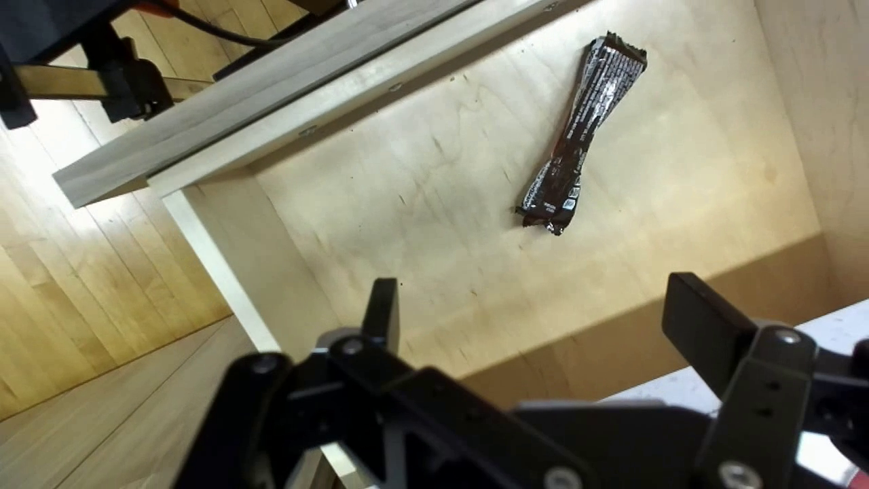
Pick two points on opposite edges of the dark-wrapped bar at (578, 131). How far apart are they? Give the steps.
Real size ≈ 12.5 cm
Edges: (532, 225), (623, 41)
Apparent size = √((623 − 532)² + (225 − 41)²) = 205 px
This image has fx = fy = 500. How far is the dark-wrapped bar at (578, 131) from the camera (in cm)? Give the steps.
Depth = focal length × real size / apparent size = 500 × 12.5 / 205 = 30.5 cm
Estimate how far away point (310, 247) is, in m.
0.365
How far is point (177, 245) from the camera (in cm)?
112.5
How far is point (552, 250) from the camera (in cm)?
35.7
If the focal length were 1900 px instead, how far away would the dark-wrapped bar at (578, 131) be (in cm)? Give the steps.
Depth = focal length × real size / apparent size = 1900 × 12.5 / 205 = 115.9 cm
